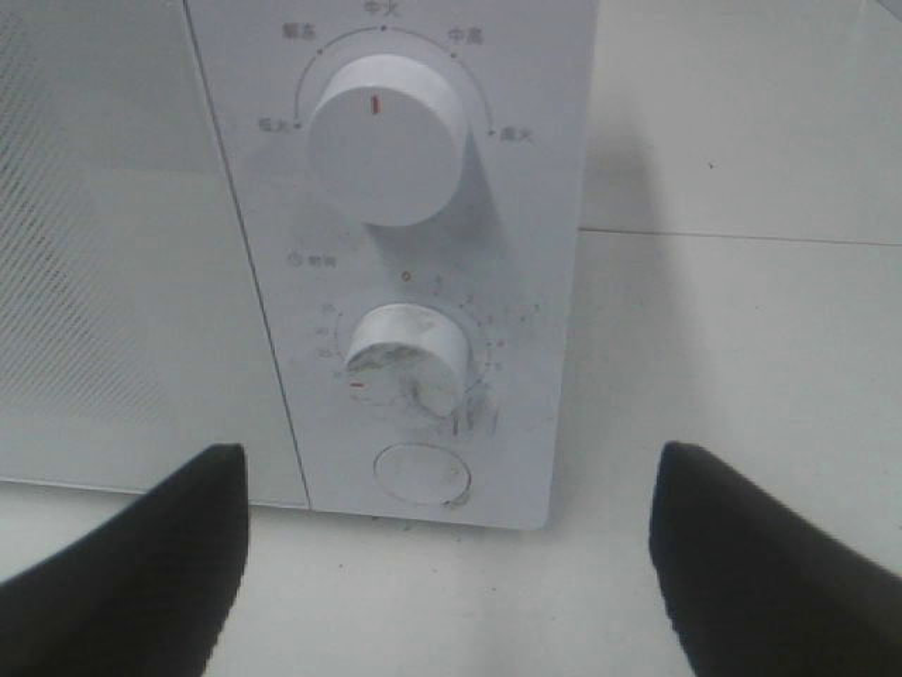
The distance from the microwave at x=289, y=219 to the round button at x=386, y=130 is 5.0 centimeters.
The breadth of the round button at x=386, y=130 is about 3.6 centimeters.
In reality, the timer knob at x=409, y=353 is 3.5 centimeters wide.
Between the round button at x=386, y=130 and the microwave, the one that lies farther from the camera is the microwave.
